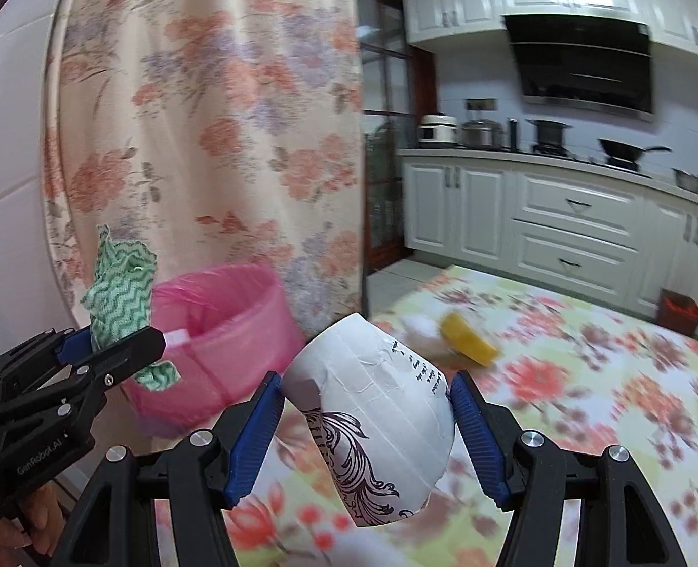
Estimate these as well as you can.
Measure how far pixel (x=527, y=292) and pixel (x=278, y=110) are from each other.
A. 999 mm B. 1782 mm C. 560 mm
C

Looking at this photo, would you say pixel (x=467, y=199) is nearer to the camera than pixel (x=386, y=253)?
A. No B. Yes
B

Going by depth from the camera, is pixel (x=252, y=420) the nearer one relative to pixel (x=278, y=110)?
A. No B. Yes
B

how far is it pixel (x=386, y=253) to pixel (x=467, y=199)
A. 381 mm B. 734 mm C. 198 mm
B

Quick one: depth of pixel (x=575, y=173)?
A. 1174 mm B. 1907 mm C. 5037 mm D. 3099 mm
A

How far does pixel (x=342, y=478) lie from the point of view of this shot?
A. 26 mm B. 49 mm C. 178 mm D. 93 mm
D

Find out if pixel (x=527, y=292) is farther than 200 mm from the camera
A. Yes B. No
A

